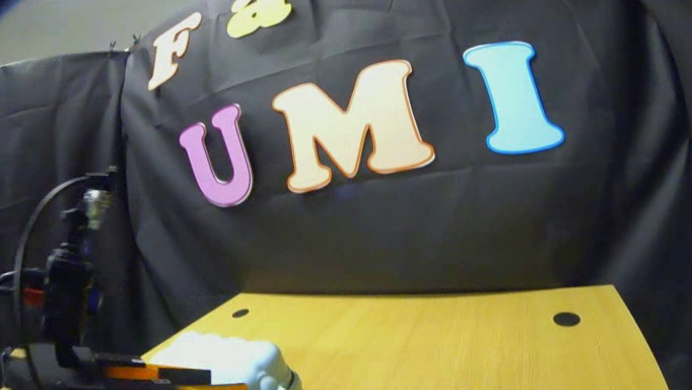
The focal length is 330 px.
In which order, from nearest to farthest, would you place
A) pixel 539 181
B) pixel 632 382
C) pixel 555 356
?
pixel 632 382 < pixel 555 356 < pixel 539 181

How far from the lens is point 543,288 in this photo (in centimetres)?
63.9

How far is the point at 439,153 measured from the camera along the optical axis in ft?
2.284

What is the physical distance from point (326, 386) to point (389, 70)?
0.769m

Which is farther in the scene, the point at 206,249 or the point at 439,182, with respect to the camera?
the point at 206,249

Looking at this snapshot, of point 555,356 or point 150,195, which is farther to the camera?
point 150,195

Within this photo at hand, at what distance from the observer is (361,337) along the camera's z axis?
0.613 meters

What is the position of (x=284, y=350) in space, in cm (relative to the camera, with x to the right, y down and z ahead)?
(-14.0, 36.9, 61.5)

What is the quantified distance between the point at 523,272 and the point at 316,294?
56.9cm

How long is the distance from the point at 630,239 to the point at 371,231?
661 millimetres

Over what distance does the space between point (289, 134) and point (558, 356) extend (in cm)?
80.7

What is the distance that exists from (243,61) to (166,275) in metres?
0.891

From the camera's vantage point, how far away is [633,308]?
1.815 ft

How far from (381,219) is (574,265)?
484 millimetres

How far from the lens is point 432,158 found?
70.2 cm

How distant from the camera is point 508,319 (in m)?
0.551

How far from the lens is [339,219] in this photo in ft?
2.627

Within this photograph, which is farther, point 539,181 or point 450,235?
point 450,235

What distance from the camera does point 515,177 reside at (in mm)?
637

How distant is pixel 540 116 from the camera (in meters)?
0.609

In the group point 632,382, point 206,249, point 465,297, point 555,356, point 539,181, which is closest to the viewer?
point 632,382

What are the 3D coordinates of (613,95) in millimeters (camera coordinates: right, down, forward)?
(592, -314, 537)

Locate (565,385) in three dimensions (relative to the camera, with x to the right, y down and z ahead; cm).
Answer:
(32.5, 29.9, 31.8)
